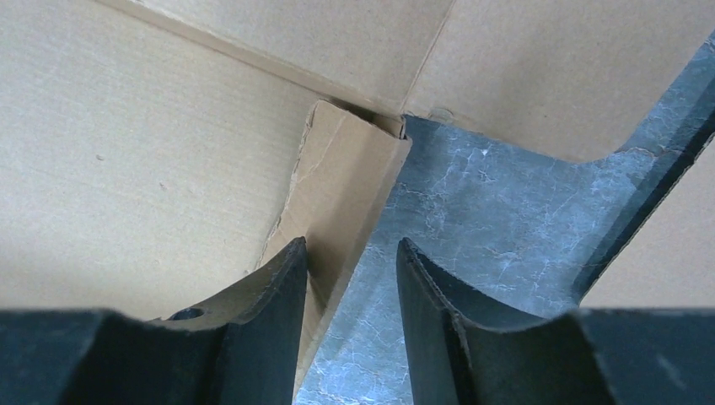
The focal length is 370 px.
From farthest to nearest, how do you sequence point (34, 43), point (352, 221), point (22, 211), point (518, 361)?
1. point (22, 211)
2. point (34, 43)
3. point (352, 221)
4. point (518, 361)

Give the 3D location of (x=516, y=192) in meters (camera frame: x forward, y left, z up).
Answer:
(0.181, -0.080, 0.005)

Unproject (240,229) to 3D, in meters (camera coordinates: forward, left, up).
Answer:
(0.187, 0.059, -0.013)

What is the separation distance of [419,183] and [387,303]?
7.0 cm

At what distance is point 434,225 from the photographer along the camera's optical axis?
188 millimetres

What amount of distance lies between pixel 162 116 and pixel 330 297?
114 millimetres

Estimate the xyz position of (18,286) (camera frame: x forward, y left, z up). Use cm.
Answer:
(18.4, 17.1, -4.2)

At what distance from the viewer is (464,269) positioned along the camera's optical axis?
195 millimetres

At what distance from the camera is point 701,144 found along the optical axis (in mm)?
171

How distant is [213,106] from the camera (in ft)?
0.542

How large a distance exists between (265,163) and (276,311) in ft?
0.334

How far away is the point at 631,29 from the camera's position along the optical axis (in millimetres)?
115

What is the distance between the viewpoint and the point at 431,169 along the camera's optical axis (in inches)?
7.06

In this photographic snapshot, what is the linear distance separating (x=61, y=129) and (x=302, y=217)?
115 mm

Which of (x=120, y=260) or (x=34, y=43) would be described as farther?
(x=120, y=260)

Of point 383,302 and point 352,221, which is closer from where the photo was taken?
point 352,221

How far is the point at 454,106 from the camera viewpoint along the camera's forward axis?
11.2 centimetres

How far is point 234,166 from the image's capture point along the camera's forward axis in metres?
0.175

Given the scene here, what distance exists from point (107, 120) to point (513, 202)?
0.196 meters

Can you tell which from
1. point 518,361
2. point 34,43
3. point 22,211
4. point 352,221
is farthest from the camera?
point 22,211

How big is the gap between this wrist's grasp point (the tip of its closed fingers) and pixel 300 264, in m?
0.031

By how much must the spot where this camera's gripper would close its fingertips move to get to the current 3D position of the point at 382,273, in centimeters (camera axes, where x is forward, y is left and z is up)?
(4.8, -1.6, -2.1)

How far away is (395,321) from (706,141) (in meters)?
0.175

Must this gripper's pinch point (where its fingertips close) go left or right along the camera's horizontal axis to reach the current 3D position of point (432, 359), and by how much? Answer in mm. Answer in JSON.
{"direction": "right", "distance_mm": 17}

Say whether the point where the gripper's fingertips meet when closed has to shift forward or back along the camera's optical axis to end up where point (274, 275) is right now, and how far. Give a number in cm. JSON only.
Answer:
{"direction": "back", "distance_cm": 4.9}

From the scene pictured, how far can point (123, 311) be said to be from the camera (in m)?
0.199
